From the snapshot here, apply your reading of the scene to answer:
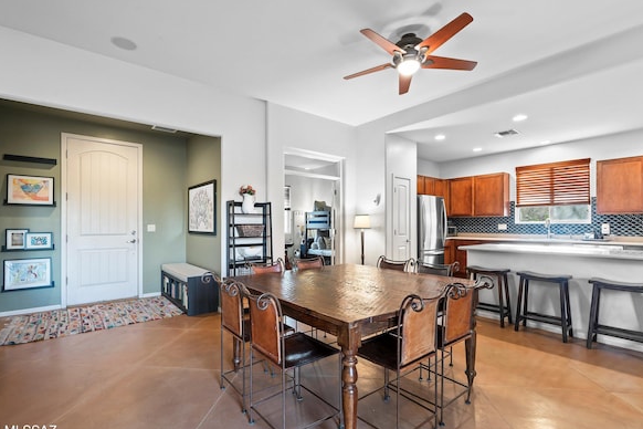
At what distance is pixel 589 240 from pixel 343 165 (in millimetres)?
4152

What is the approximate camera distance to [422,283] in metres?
2.37

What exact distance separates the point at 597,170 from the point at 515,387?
4685 mm

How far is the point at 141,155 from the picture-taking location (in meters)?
5.11

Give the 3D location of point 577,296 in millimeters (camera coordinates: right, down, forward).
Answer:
(2744, 883, 3498)

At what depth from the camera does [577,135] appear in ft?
17.2

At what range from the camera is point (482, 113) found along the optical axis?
4.16 metres

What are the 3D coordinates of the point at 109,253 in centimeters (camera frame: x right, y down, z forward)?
(-323, 60, 478)

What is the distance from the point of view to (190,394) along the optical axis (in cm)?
228

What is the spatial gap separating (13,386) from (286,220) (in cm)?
366

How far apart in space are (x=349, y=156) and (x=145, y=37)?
3503 millimetres

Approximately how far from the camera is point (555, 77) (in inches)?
131

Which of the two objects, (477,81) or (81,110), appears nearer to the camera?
(81,110)

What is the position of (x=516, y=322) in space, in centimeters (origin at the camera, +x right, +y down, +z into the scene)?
(220, 122, 367)

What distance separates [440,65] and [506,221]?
4737mm

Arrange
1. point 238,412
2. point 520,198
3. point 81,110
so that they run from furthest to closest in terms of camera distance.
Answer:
point 520,198, point 81,110, point 238,412

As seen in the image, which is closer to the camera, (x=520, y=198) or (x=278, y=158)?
(x=278, y=158)

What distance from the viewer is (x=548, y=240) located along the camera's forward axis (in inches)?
221

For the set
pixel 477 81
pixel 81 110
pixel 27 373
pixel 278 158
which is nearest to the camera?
pixel 27 373

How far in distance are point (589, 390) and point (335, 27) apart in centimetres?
348

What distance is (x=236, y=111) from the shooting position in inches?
171

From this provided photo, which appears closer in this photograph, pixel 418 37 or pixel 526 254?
pixel 418 37

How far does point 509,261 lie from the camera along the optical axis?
4.00 m
